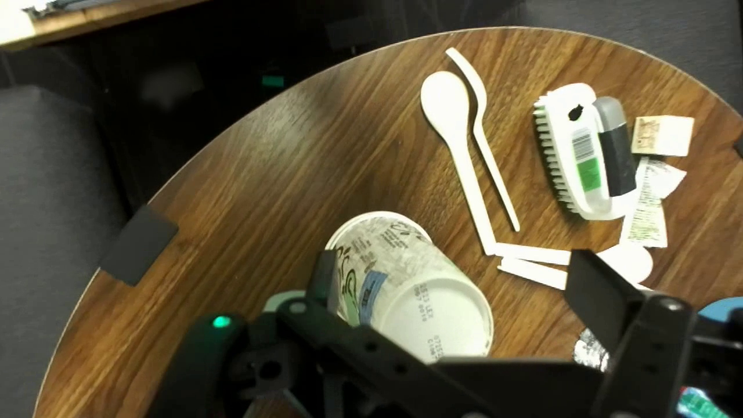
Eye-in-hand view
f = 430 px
Which object, the outer cup at pixel <406, 294> or the scrub brush, has more distance to the camera? Tell me briefly. The scrub brush.
wondering how long the scrub brush is
Roughly is fine. Tell me briefly. 10 cm or so.
Looking at the scrub brush, how wide is it? Roughly is fine. Tell me briefly. Maybe 6 cm.
